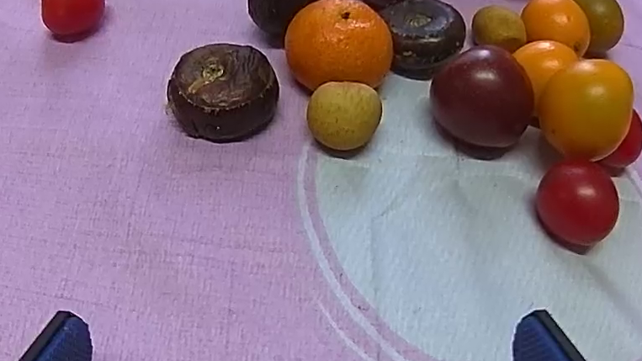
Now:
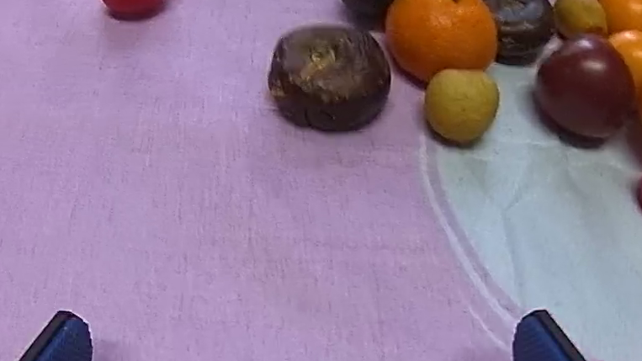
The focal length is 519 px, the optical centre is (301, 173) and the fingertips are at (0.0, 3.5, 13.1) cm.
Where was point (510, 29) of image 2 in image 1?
[411, 43]
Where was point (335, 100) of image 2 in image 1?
[217, 111]
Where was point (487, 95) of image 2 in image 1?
[364, 106]
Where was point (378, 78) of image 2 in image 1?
[259, 92]
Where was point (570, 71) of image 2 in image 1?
[461, 81]
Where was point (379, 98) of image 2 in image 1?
[265, 110]
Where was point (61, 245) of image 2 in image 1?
out of view
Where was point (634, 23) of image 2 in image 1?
[555, 34]
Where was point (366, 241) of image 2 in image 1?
[229, 240]
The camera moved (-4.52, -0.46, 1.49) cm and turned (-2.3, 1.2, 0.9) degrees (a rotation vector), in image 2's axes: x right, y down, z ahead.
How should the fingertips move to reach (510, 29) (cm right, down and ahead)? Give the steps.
In image 1: (411, 43)
Lens distortion: too large to triangulate
Depth ~ 20.1 cm
Right of the camera ~ 8.9 cm
Down from the camera ~ -6.1 cm
Offset = (right, down, depth) - fingertips = (8.9, -6.1, 20.1) - (0.0, 3.5, 13.1) = (8.9, -9.6, 7.0) cm
Between the fingers? no
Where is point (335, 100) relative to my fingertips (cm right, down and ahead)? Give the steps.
In image 1: (217, 111)
Lens distortion: small
With the camera's turn undone = (217, 111) rotated by (2.3, -1.2, -0.9) degrees = (204, 91)
Disparity in x = 204 - 335 = -131 px
Pixels from centre = 204 - 301 = -97 px
Depth = (focal length * move right - pixels from centre * move ahead) / disparity = (519 * (-4.52) - (-97) * 1.49) / (-131) = (-2345.88 - (-144.53)) / (-131) = -2201.35 / (-131) = 16.8 cm
Right of the camera = (x - centre x) * depth / focal length = (335 - 301) * 16.8 / 519 = 1.1 cm
Down from the camera = (y - centre y) * depth / focal length = (100 - 173) * 16.8 / 519 = -2.4 cm
Offset = (right, down, depth) - fingertips = (1.1, -2.4, 16.8) - (0.0, 3.5, 13.1) = (1.1, -5.9, 3.7) cm
Between the fingers? no
